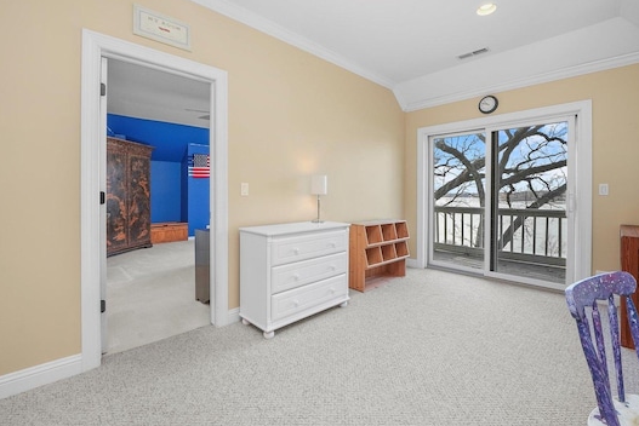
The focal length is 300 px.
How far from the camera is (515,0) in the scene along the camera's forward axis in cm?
231

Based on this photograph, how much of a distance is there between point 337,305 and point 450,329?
101 cm

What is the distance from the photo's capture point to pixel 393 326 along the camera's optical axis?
2.55 metres

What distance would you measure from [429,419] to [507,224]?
3469mm

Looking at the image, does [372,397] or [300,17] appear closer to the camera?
[372,397]

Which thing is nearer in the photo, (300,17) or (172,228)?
(300,17)

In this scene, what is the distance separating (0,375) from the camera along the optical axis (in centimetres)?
172

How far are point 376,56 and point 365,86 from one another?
0.46 metres

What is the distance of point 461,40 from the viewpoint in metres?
2.96

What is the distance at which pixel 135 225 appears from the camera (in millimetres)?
5820

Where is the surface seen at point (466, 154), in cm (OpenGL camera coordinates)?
(212, 86, -423)

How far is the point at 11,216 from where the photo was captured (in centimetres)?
170

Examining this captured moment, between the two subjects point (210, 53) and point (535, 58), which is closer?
point (210, 53)

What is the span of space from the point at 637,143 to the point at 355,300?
311 cm

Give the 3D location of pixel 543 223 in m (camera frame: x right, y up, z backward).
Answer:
(2.97, -0.13, -3.92)

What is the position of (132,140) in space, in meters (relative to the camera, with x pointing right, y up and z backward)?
(-3.66, 1.44, -5.94)

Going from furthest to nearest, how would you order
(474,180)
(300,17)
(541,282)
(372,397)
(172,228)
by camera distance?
1. (172,228)
2. (474,180)
3. (541,282)
4. (300,17)
5. (372,397)

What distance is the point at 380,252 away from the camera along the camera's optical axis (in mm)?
3707

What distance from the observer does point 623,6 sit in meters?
2.32

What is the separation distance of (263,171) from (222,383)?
5.49 ft

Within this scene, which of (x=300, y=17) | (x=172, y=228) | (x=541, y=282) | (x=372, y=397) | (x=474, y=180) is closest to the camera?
(x=372, y=397)

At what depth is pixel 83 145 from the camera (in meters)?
1.87

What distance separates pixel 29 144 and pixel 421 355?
8.95 feet
